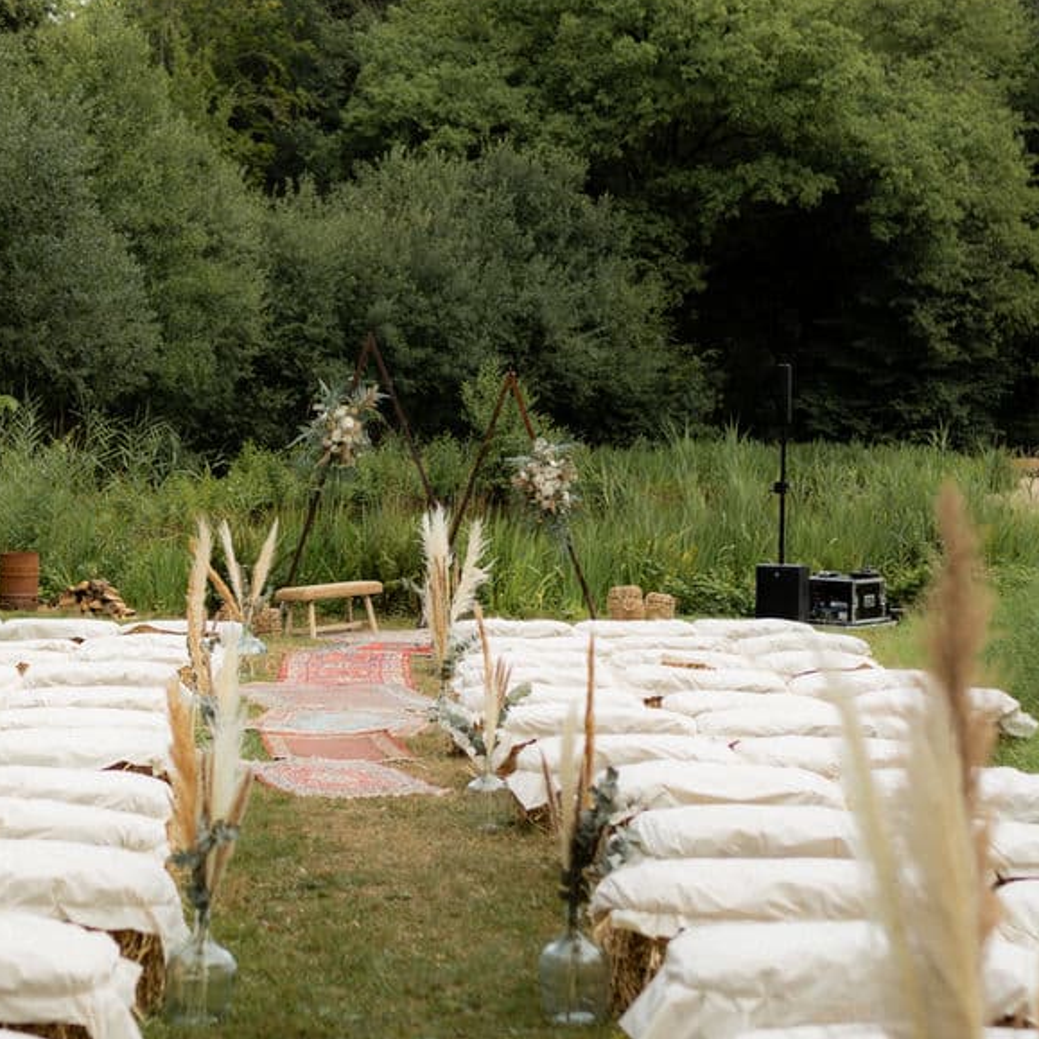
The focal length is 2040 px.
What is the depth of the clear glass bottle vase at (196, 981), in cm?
604.7
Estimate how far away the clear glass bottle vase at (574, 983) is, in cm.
605.9
